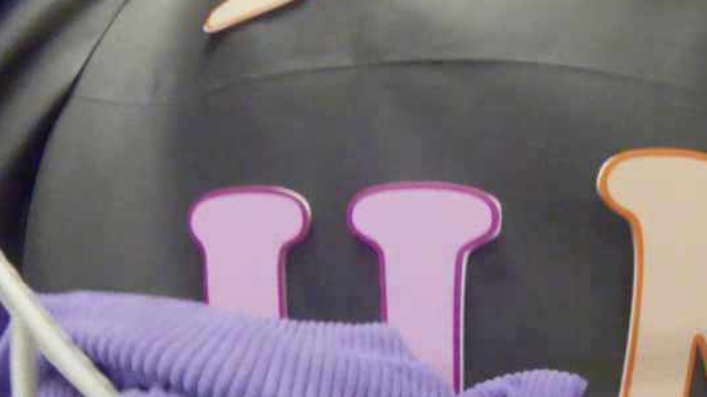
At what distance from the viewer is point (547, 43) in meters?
0.338

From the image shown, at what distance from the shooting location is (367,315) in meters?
0.326

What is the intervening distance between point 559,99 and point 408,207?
0.518 ft

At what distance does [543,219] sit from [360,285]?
15.4 centimetres

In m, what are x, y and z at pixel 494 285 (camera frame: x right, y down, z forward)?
(0.103, 0.072, 0.293)

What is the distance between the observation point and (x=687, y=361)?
221 mm

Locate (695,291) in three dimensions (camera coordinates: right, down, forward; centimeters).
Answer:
(24.6, 7.1, 22.8)

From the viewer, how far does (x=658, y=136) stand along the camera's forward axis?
0.278 m

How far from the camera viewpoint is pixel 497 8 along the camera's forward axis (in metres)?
0.369

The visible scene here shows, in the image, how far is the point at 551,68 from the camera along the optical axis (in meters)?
0.327

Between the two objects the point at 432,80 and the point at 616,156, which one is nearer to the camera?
the point at 616,156

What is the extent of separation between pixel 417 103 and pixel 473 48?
0.079 metres

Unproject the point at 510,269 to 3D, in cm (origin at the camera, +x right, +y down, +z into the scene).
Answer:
(11.4, 5.9, 29.1)

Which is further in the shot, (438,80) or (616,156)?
(438,80)

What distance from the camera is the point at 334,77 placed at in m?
0.395

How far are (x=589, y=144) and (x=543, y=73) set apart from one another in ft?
0.282

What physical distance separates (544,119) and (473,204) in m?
0.099

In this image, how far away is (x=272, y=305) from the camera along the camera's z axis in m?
0.362

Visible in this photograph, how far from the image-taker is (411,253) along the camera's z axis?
1.043 feet

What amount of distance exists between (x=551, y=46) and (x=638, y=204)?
0.611 feet

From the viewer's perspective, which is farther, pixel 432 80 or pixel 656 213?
pixel 432 80
